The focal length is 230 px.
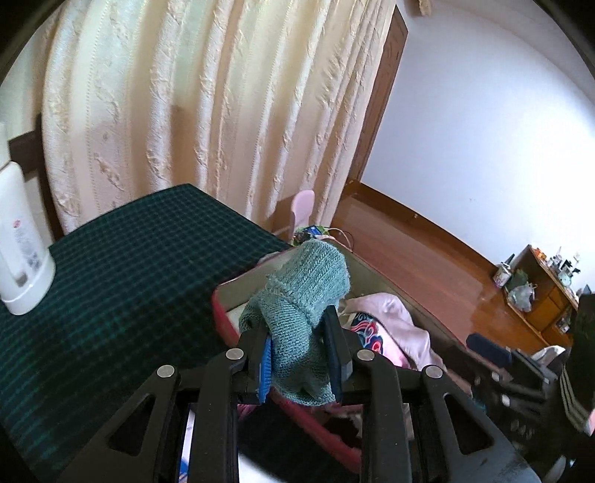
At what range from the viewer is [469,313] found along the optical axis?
1.49 metres

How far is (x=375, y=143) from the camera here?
2.14m

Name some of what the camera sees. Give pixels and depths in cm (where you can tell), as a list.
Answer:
- white bottle [18,246]
- dark green checked cloth [122,268]: 24.5 cm

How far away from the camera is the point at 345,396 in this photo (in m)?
0.07

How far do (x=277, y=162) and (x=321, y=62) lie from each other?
0.49m

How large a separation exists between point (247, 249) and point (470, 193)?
240.1 cm

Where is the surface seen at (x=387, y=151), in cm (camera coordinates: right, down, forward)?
(92.9, -104.9, 211.1)

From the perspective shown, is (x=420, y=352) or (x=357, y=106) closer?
(x=420, y=352)

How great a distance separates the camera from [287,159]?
2.975ft

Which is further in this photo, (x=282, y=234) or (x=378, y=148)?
(x=378, y=148)

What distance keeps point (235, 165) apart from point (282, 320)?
67.2 centimetres

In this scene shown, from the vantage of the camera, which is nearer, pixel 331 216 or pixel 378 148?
pixel 331 216

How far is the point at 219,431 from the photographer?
0.04 metres

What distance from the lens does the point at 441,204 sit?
79.82 inches

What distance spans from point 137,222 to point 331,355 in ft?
1.25

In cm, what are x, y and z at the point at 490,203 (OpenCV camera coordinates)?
(195.9, -49.8, 168.5)

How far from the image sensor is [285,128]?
0.77 metres

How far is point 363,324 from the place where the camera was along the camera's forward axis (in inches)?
6.45
